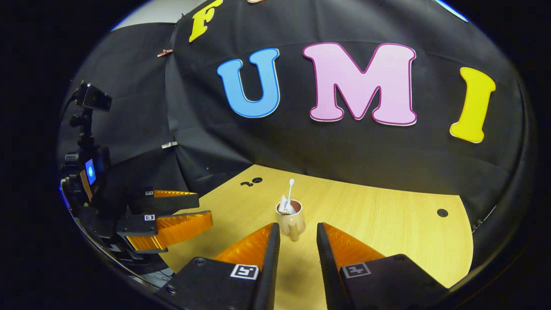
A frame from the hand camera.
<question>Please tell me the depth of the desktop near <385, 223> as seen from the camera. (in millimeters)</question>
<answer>Approximately 386 millimeters.</answer>
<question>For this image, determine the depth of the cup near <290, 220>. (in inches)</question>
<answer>Approximately 15.9 inches.</answer>
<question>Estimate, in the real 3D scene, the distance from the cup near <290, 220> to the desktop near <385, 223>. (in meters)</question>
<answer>Approximately 0.309 meters.</answer>
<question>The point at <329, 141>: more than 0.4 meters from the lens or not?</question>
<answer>Yes.</answer>
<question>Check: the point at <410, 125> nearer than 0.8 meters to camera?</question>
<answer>Yes.</answer>
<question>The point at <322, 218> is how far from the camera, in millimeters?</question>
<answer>Approximately 490 millimeters.</answer>
